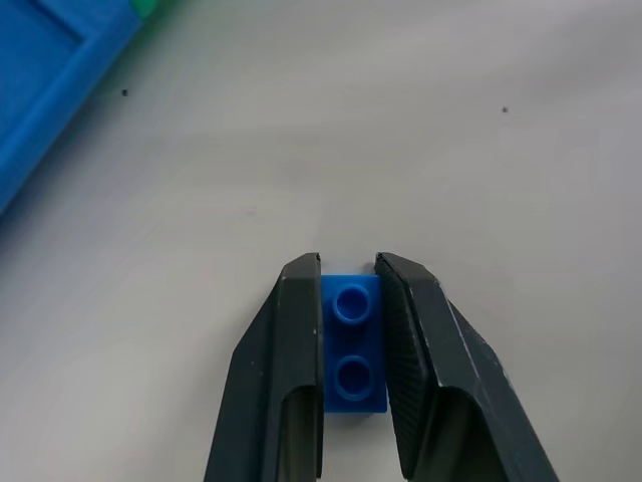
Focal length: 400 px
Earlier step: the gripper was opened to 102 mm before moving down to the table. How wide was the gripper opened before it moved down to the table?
102 mm
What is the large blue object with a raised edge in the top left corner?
It looks like part of a blue tray or bin.
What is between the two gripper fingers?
A small blue block with two round studs is between the gripper fingers.
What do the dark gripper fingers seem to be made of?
Black plastic
Find the depth of the spot at 353,345.
0.087 m
